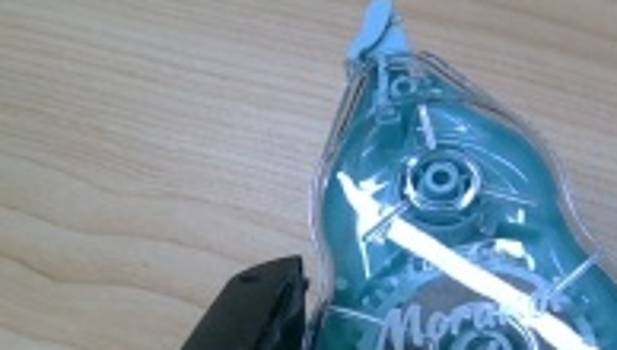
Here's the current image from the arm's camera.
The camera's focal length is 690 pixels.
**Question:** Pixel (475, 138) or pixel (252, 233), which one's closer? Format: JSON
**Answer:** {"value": "pixel (475, 138)"}

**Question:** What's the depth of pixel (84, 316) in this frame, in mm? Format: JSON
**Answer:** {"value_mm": 180}

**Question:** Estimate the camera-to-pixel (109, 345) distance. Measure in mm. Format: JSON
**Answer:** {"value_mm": 174}

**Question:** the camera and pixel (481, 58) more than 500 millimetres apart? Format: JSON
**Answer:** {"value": false}

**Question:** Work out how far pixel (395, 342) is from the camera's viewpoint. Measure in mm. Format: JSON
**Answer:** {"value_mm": 80}

